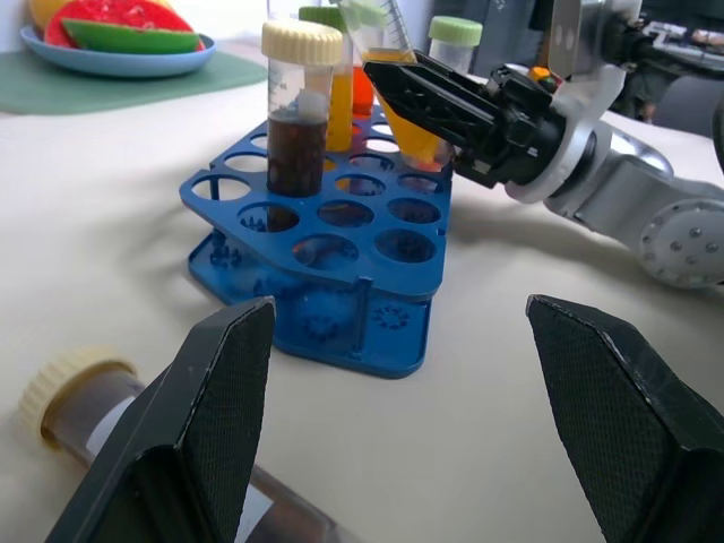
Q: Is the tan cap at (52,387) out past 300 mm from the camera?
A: no
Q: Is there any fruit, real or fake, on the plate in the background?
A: Yes, a watermelon slice.
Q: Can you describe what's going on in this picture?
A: A robot gripper reaches over a pale tabletop where a capped tube of dark liquid lies on its side, while a second robot arm holds a tube of orange liquid at a blue rack. The rack holds other capped tubes, some with orange or dark contents. In the background, a blue plate with a watermelon slice sits on a green mat.
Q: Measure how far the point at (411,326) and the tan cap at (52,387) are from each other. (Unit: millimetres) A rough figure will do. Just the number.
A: 147
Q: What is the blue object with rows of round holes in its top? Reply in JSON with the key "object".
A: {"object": "tube rack"}
